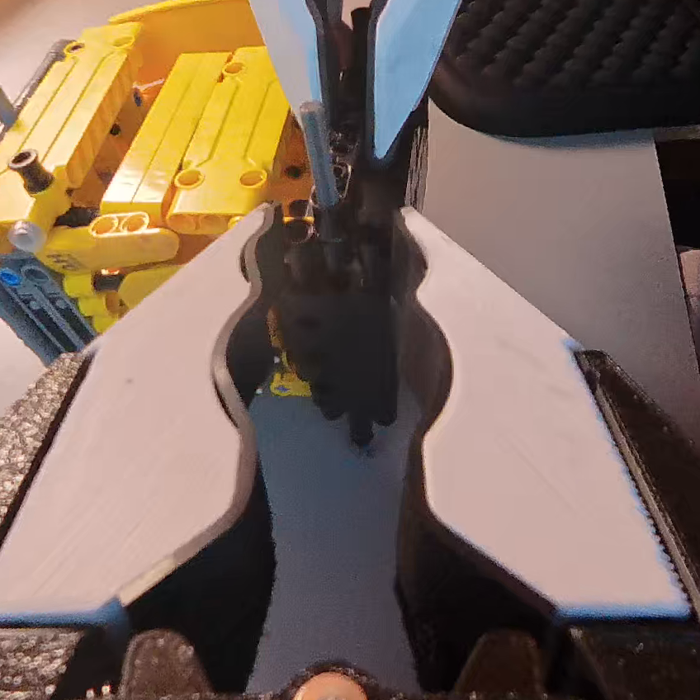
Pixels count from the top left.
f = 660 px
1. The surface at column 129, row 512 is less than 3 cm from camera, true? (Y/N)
N.
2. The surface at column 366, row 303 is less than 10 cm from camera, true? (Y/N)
N.
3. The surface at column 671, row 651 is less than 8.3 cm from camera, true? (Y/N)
Y.
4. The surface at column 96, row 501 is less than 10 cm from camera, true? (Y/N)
Y.
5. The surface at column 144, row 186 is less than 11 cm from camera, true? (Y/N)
N.
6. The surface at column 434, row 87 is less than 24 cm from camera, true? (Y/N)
N.
